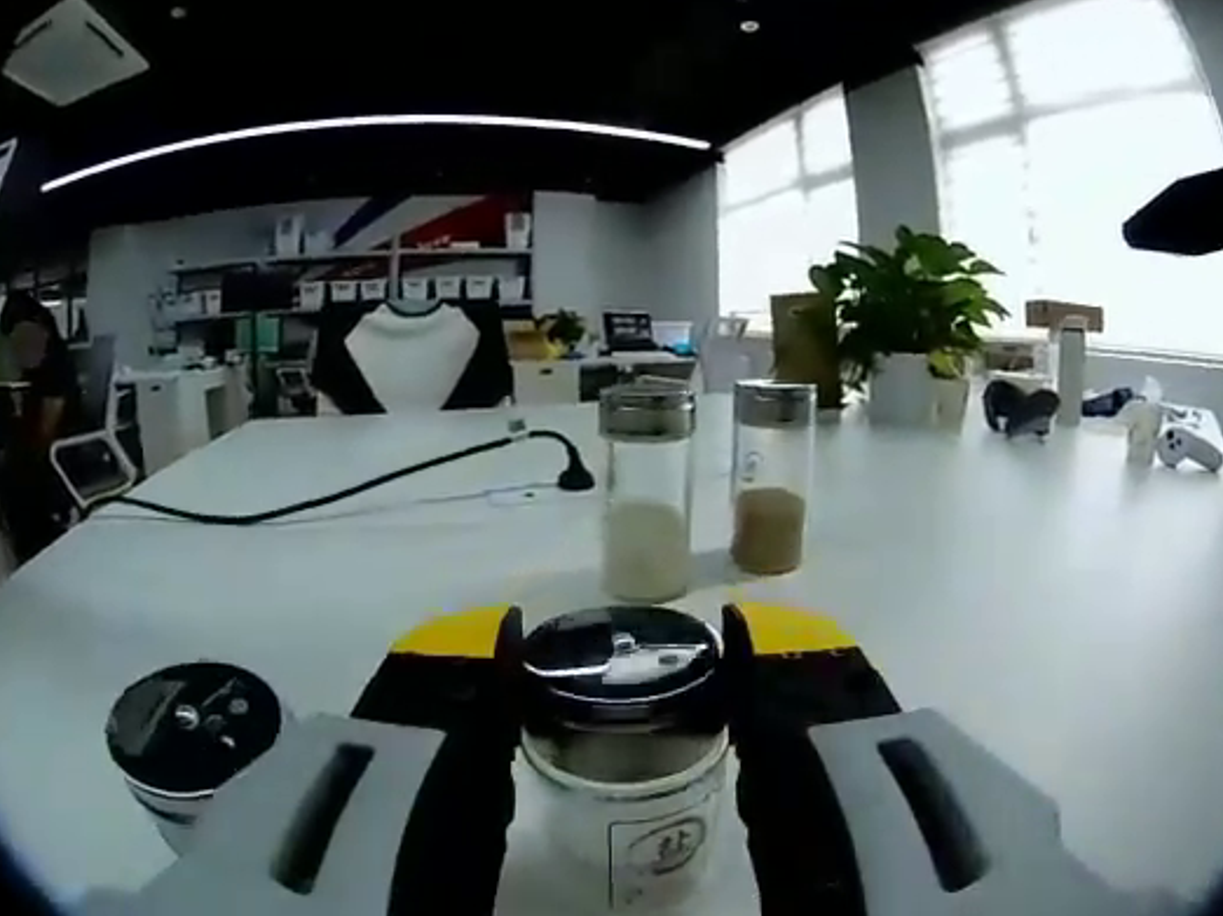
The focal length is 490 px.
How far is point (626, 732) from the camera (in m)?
0.073
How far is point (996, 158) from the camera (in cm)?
174.9
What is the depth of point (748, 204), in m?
3.875
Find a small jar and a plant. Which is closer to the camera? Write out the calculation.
Small jar: pixel (769, 413), depth ≈ 28.8 cm
Plant: pixel (917, 296), depth ≈ 73.7 cm
Compare the depths: 28.8 < 73.7
Answer: small jar
